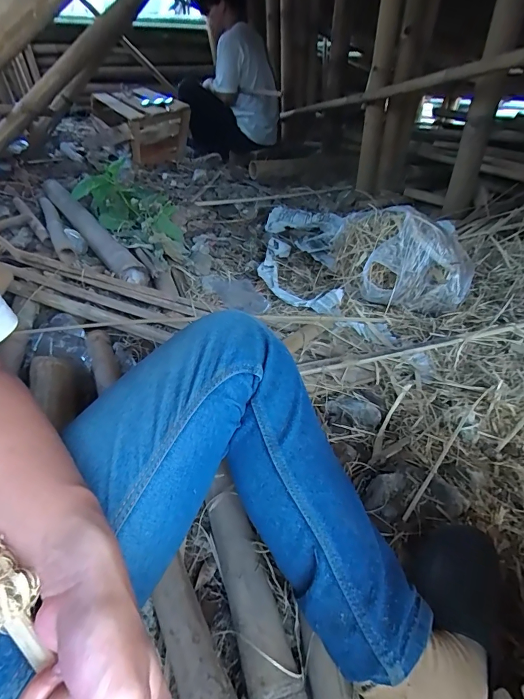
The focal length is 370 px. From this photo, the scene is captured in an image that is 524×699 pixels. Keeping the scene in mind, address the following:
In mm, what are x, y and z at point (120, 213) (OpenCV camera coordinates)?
(-455, -439, 1200)

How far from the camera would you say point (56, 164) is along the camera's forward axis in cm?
195.1

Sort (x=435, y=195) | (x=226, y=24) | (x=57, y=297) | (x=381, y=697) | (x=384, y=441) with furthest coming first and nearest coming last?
(x=226, y=24) > (x=435, y=195) > (x=57, y=297) > (x=384, y=441) > (x=381, y=697)

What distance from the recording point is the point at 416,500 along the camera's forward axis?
569 mm

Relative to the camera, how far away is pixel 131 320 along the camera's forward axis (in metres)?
0.794

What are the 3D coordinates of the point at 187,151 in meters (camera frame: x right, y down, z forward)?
(-0.470, -1.245, 2.335)

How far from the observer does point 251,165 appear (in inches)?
72.66

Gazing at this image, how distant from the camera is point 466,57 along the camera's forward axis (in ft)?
5.979

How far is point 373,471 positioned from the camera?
2.002 ft

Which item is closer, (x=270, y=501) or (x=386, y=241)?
(x=270, y=501)

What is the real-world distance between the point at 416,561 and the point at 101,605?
0.433 metres

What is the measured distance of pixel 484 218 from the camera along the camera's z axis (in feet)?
4.406

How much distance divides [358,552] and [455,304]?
27.74 inches

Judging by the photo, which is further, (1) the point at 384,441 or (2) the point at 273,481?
(1) the point at 384,441

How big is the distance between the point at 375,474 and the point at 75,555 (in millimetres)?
482

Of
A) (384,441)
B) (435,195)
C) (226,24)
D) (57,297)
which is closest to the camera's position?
(384,441)

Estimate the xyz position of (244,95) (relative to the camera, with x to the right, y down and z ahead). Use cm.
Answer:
(-8.8, -131.3, 192.1)

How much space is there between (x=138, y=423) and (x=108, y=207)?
1.058 metres

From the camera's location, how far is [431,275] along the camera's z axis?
850 millimetres

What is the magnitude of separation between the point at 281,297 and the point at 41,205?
1.049 metres

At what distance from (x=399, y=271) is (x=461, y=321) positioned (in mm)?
181

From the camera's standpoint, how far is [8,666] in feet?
0.814

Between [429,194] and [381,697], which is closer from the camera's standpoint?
[381,697]
